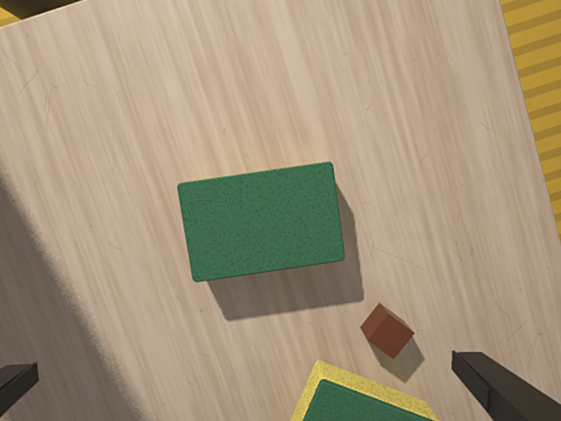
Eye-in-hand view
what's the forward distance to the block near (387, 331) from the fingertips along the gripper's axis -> 0.176 meters.
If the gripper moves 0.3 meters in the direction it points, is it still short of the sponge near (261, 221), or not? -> No.
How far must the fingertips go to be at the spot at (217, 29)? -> 0.251 meters.
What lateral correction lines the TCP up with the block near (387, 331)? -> Right 0.086 meters.
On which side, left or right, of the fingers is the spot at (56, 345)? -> Left.
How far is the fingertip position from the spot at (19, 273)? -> 0.268 meters.
